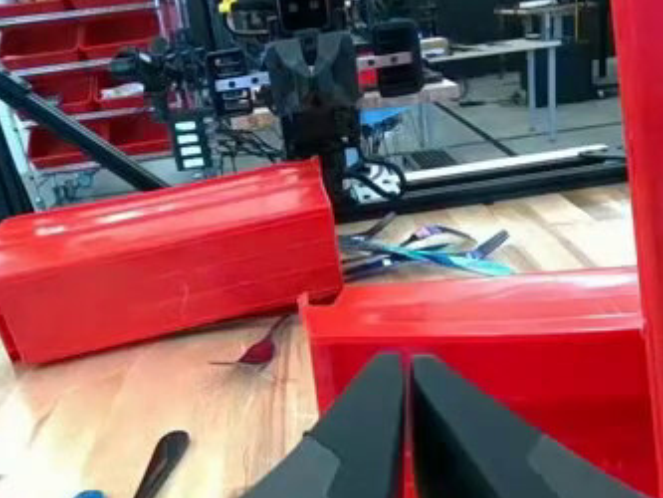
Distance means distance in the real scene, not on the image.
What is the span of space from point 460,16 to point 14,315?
3969 mm

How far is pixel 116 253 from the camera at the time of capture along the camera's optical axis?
494mm

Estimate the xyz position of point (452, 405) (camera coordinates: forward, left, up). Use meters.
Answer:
(0.083, -0.016, -0.020)

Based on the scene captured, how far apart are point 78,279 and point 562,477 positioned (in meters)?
0.483

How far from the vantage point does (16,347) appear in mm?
528

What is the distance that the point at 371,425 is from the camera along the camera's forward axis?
7.6 cm

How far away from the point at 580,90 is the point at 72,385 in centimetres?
428.3

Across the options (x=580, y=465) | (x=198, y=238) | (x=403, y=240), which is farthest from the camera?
(x=403, y=240)

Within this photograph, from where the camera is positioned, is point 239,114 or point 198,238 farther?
point 239,114

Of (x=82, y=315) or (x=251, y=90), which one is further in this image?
(x=251, y=90)

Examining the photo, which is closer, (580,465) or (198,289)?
(580,465)

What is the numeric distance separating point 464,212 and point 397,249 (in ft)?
0.456

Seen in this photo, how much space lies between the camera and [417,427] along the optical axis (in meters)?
0.092

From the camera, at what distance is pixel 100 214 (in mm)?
543

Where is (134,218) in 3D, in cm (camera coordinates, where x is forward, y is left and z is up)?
(53.1, 15.9, 2.5)

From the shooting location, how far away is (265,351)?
1.616 ft

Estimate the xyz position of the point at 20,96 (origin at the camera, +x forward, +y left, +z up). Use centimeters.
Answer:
(70.4, 33.1, 16.2)

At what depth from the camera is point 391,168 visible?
78.3 centimetres

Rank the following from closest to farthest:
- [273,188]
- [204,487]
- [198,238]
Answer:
[204,487], [198,238], [273,188]

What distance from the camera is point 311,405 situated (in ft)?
1.381

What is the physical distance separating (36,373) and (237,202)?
20.9 cm

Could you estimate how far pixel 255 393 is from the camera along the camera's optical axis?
17.45 inches

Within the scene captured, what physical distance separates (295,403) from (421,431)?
1.131 ft
